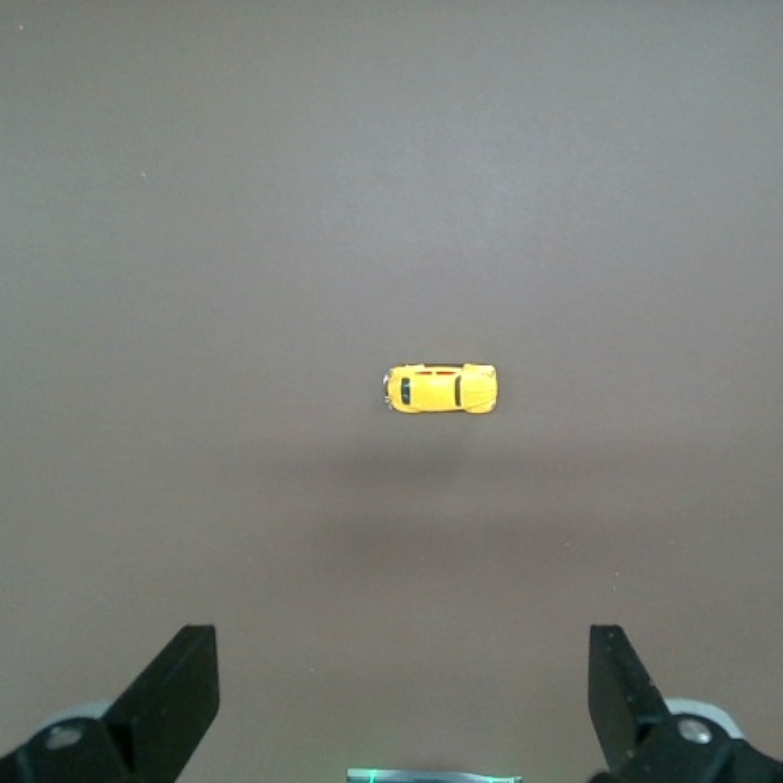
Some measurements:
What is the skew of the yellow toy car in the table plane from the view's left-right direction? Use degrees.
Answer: 1
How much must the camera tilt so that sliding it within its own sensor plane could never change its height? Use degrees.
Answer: 10
